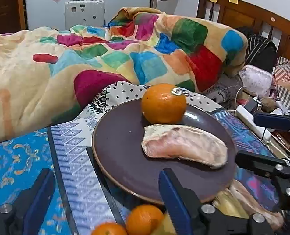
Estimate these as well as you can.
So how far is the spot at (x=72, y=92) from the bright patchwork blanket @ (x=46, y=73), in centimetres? roughly 12.1 cm
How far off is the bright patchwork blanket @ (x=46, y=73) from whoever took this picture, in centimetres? Its depth is about 44.1 cm.
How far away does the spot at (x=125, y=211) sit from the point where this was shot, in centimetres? Somewhere near 17.5 cm.
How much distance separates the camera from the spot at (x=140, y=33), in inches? 34.0 in.
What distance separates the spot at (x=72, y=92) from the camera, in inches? About 15.8 in.
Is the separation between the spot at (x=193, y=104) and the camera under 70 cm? yes
